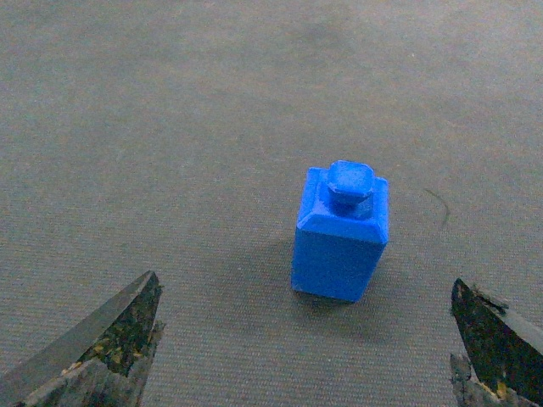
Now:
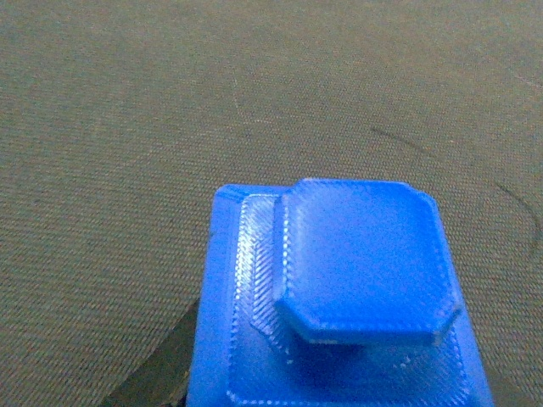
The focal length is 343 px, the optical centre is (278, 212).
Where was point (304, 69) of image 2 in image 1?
[303, 127]
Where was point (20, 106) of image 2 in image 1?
[136, 159]
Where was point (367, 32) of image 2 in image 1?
[345, 98]
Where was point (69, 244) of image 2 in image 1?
[180, 230]
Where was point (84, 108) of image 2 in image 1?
[173, 159]
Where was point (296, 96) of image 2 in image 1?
[299, 144]
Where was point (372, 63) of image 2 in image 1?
[348, 119]
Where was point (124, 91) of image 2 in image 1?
[194, 147]
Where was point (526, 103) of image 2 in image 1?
[450, 139]
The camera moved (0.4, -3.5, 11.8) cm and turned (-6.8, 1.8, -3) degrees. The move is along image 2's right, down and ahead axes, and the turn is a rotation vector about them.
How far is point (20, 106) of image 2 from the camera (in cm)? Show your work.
Match in image 1: (136, 159)
Lens distortion: small
Without the rotation = (136, 159) rotated by (6.8, -1.8, 3) degrees = (123, 107)
Disparity in x = 123 - 20 = 103 px
Pixels from centre = 123 - 278 = -155 px
Depth = (focal length * move right - pixels from centre * move ahead) / disparity = (343 * 0.4 - (-155) * 11.8) / 103 = (137.2 - (-1829)) / 103 = 1966.2 / 103 = 19.1 cm
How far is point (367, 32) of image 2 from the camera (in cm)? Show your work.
Match in image 1: (345, 98)
Lens distortion: small
Without the rotation = (345, 98) rotated by (6.8, -1.8, 3) degrees = (344, 55)
Disparity in x = 344 - 367 = -23 px
Pixels from centre = 344 - 278 = 66 px
Depth = (focal length * move right - pixels from centre * move ahead) / disparity = (343 * 0.4 - 66 * 11.8) / (-23) = (137.2 - 778.8) / (-23) = -641.6 / (-23) = 27.9 cm
